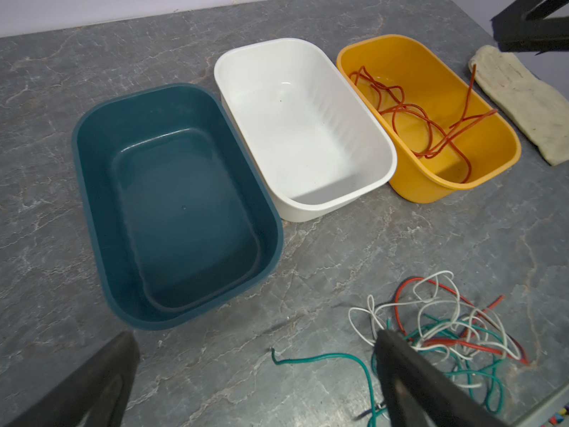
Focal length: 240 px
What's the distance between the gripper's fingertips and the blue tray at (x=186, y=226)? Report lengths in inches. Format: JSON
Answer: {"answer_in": 8.3}
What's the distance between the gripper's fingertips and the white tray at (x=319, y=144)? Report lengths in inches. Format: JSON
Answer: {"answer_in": 12.4}
